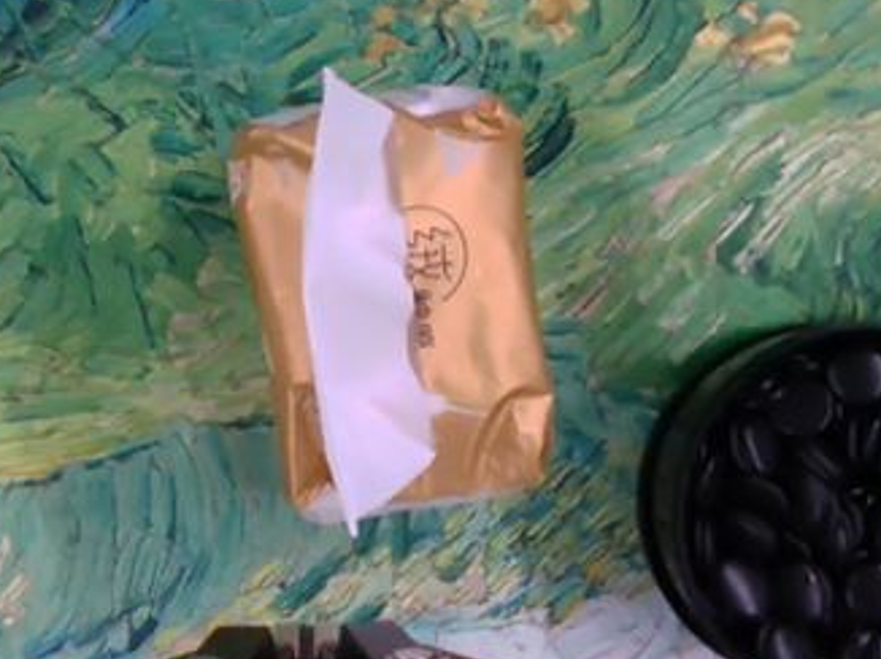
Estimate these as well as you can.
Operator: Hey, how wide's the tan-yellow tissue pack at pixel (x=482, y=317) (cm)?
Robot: 8.9
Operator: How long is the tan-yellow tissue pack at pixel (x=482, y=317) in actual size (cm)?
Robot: 13.4
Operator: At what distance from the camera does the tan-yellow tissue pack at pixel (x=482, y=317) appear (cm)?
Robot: 39.2
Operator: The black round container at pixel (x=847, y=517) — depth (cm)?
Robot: 40.5
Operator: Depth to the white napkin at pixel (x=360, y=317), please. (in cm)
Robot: 35.8
